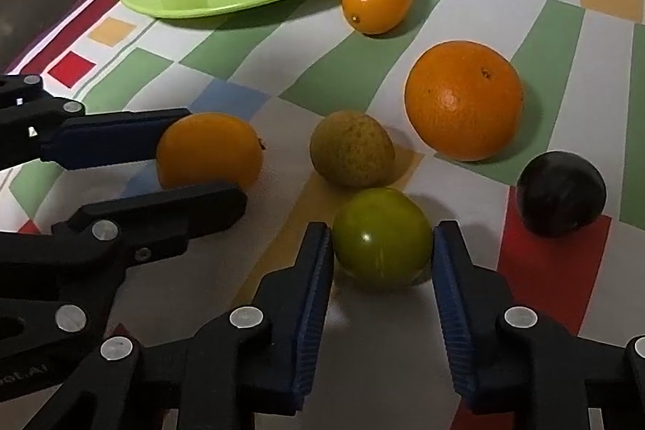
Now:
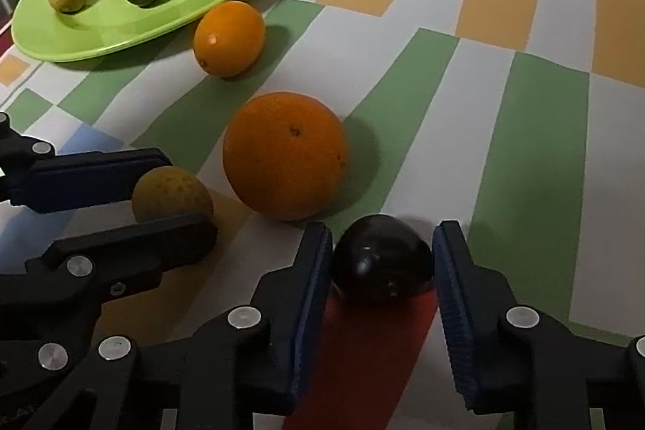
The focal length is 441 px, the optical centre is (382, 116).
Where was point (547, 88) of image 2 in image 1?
out of view
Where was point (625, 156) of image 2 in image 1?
out of view
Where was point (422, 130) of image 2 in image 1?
[569, 86]
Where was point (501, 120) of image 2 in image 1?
[634, 80]
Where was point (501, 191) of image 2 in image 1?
[643, 140]
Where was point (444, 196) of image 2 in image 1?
[598, 143]
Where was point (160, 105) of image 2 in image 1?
[304, 60]
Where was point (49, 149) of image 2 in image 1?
moved
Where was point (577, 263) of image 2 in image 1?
out of view
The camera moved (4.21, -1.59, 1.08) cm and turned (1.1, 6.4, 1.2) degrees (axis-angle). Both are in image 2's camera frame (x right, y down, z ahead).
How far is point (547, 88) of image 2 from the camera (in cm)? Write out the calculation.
In image 1: out of view, so can't triangulate
Depth ≈ 17.9 cm
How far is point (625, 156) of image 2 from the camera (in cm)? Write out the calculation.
In image 1: out of view, so can't triangulate
Depth ≈ 15.5 cm
